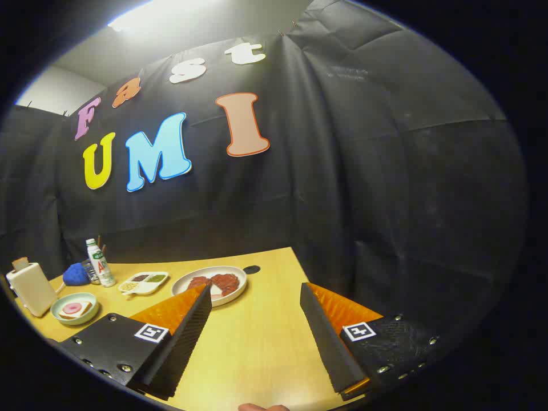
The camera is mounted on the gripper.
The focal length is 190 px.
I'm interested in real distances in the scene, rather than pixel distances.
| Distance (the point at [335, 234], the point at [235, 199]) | 357 mm |
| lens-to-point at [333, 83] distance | 508 mm |
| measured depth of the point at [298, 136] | 599 mm |
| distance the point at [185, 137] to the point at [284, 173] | 390 mm |
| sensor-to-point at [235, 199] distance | 613 mm |
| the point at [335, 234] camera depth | 587 mm |
